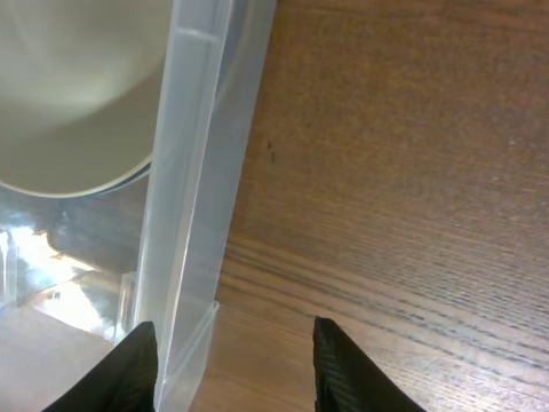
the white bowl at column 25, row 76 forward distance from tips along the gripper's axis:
174 millimeters
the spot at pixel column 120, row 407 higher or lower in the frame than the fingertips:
Lower
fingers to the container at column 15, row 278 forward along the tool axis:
177 millimeters
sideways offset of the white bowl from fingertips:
Left by 128 millimeters
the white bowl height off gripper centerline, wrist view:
Up by 48 millimeters
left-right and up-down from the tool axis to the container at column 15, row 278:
Left by 174 millimeters, down by 109 millimeters
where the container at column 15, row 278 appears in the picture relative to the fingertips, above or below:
Above
